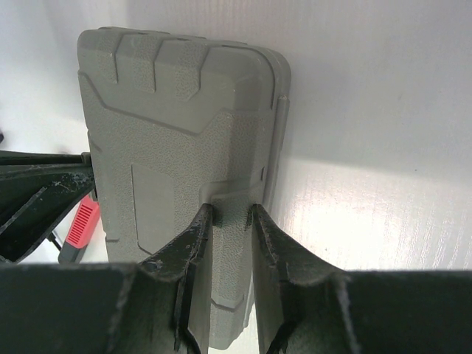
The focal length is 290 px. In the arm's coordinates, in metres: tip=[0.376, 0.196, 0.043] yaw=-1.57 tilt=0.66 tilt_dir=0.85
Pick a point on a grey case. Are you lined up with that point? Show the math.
Grey case: at (186, 112)
Spot straight below the gripper: (234, 209)
Gap right in the picture ≈ -0.023 m
Gap up in the picture ≈ 0.049 m
Picture right, in the arm's axes = (cos(yaw), sin(yaw)) = (cos(-1.57), sin(-1.57)) = (0.001, -1.000)
Picture up, in the arm's axes = (-sin(yaw), cos(yaw)) = (1.000, 0.001)
Move = gap right × picture right + gap up × picture up = -0.023 × (0.001, -1.000) + 0.049 × (1.000, 0.001) = (0.049, 0.023) m
Target = tip + move = (0.376, 0.196) + (0.049, 0.023) = (0.425, 0.219) m
Distance to move = √(0.049² + 0.023²) = 0.054 m
Lined up (within 0.02 m)? 0.054 ≥ 0.02, so no
